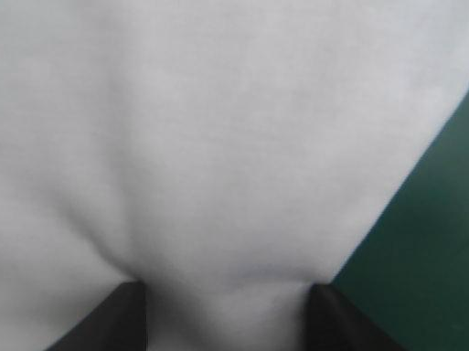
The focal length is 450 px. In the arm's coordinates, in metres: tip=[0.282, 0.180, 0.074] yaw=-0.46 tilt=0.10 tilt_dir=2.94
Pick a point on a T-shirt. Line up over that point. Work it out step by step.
T-shirt: at (206, 137)
Going straight down, the gripper lands at: (227, 316)
Gap right in the picture ≈ -0.005 m
Gap up in the picture ≈ 0.051 m
Picture right, in the arm's axes = (cos(yaw), sin(yaw)) = (cos(-0.46), sin(-0.46)) = (0.896, -0.444)
Picture up, in the arm's axes = (-sin(yaw), cos(yaw)) = (0.444, 0.896)
Move = gap right × picture right + gap up × picture up = -0.005 × (0.896, -0.444) + 0.051 × (0.444, 0.896) = (0.018, 0.048) m
Target = tip + move = (0.282, 0.180) + (0.018, 0.048) = (0.300, 0.228) m
Length of the move = √(0.018² + 0.048²) = 0.051 m
Lined up to begin with (within 0.02 m)? 0.051 ≥ 0.02, so no
